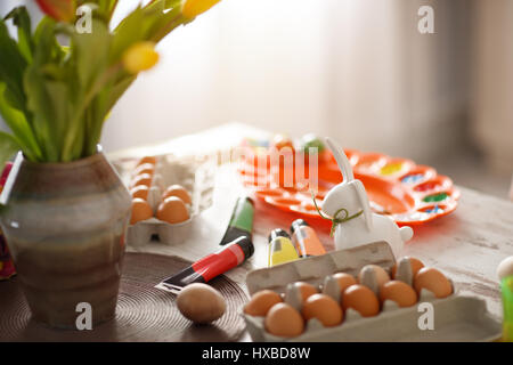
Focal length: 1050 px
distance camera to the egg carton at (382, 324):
113.4 centimeters
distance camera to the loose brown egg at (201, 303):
118.2 centimeters
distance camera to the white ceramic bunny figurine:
129.4 centimeters
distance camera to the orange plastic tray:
167.7 centimeters
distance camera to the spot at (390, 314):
113.4 centimeters
